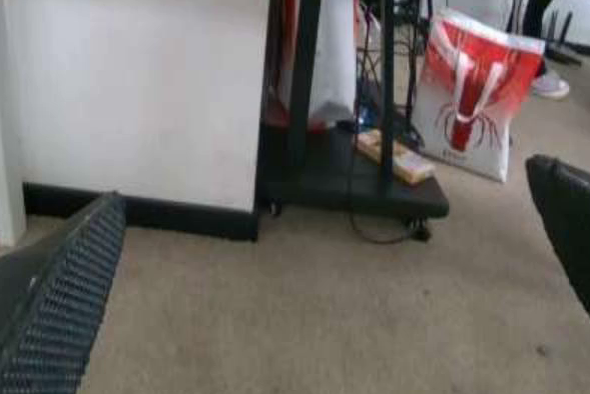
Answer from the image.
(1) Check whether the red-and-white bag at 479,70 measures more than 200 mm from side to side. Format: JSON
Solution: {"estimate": true}
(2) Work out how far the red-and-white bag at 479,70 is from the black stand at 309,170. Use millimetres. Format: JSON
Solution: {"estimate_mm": 551}
